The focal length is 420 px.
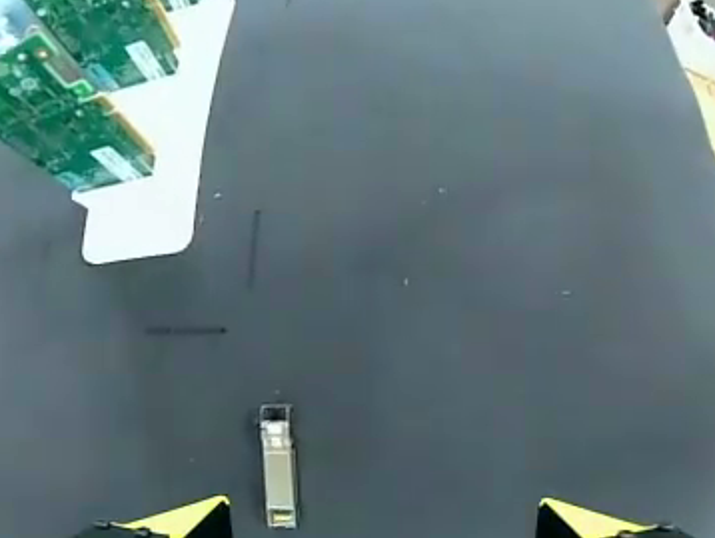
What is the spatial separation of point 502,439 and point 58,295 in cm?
28.4

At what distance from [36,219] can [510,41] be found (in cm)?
36.5

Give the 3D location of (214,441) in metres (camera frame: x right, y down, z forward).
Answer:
(-0.077, 0.087, 0.199)

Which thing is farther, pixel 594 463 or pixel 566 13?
pixel 566 13

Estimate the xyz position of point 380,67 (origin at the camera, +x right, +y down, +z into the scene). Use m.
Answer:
(0.013, -0.136, 0.259)

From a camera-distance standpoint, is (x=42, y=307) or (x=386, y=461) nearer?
(x=386, y=461)

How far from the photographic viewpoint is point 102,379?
0.21 metres

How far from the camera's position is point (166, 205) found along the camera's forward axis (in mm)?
237

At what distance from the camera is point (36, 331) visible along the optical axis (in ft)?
0.73

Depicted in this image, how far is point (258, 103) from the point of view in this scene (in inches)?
10.03

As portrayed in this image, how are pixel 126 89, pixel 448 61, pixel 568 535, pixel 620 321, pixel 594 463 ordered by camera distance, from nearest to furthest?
pixel 568 535 < pixel 594 463 < pixel 620 321 < pixel 126 89 < pixel 448 61

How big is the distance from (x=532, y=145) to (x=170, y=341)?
0.24 metres

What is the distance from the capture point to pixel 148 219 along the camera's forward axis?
9.28 inches

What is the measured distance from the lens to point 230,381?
208 mm

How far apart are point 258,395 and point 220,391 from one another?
0.02 metres

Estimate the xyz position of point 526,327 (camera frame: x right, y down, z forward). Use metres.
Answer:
(0.089, 0.028, 0.207)

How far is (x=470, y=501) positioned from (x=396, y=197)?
16.7 cm

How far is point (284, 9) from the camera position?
0.28m

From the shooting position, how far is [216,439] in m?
0.20

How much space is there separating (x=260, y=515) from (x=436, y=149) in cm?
22.5

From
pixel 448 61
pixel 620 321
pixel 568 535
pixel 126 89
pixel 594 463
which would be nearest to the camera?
pixel 568 535

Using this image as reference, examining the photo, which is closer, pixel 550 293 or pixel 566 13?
pixel 550 293

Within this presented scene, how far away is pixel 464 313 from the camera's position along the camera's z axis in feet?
0.69
